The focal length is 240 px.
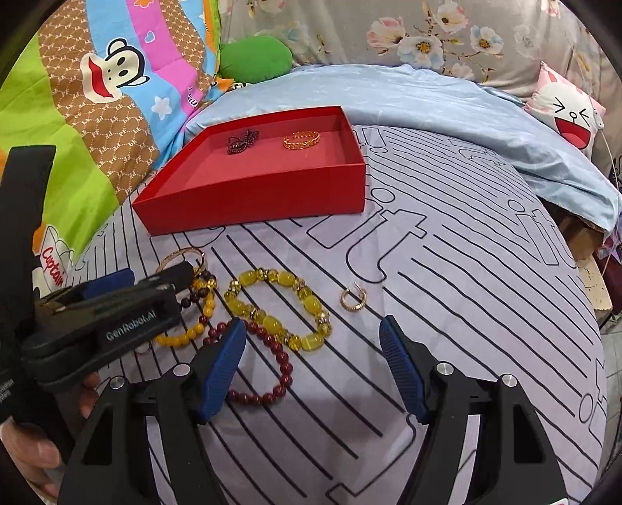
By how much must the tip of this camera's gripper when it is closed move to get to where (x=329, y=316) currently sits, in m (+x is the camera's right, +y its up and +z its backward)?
(0.010, 0.000, -0.028)

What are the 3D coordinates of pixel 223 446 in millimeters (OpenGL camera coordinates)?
(-53, -110, -104)

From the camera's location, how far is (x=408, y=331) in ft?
0.464

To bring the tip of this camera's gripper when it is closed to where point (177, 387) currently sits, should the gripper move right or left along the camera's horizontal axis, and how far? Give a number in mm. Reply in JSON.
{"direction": "left", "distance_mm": 46}

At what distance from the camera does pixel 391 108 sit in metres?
0.370

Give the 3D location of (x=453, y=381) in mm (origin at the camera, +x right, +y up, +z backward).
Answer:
(48, -41, -64)

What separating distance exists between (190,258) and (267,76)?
0.985 metres

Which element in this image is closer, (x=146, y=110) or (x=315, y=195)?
(x=315, y=195)

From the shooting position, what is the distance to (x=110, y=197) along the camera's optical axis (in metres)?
0.300

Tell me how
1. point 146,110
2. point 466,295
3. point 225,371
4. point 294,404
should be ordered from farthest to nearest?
point 146,110
point 466,295
point 294,404
point 225,371

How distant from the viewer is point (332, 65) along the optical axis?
33.51 inches

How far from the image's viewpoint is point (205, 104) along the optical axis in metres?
0.546

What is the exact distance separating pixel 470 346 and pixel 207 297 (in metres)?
0.195

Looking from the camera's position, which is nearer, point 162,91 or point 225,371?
point 225,371

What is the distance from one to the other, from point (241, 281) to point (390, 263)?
0.115 meters

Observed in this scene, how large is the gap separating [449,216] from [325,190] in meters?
0.123

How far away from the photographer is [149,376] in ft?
0.442

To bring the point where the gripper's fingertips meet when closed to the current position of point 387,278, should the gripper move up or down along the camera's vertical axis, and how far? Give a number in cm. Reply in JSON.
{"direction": "up", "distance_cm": 2.4}

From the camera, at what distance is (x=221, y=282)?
0.185 meters

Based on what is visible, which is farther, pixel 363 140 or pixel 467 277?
pixel 363 140

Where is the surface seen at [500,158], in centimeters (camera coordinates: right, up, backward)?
(34.0, 18.6, -30.5)

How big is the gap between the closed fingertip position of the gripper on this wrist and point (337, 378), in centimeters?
3.5

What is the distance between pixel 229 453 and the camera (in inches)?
4.00

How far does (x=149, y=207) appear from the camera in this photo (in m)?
0.202

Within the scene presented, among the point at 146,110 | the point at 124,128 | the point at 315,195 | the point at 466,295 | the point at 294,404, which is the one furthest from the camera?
the point at 146,110

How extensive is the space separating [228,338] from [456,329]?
139 millimetres

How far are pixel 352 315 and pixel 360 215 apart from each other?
0.101 metres
